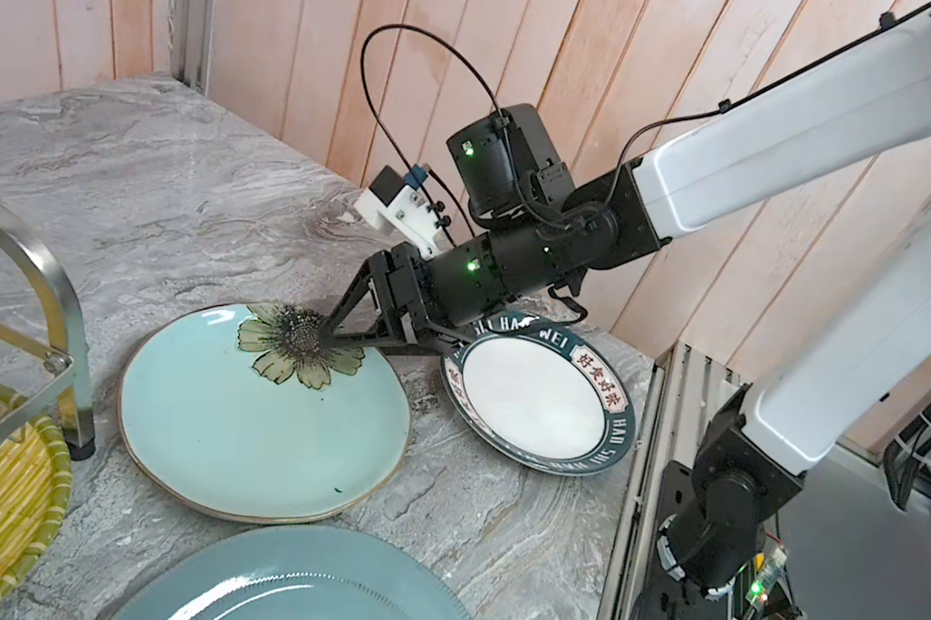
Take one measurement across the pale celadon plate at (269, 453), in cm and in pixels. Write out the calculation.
Real span ~ 19.6 cm
Edge pixels: (124, 373), (395, 466)
Span in pixels = sqrt((395 - 124)**2 + (466 - 373)**2) = 287 px
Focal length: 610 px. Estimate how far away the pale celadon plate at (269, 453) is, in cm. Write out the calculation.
Depth = focal length * real span / span in pixels = 610 * 19.6 / 287 = 41.7 cm
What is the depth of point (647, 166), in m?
0.39
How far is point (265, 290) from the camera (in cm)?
55.9
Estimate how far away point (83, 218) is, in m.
0.54
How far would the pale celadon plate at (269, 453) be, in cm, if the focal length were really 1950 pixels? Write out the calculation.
Depth = focal length * real span / span in pixels = 1950 * 19.6 / 287 = 133.2 cm
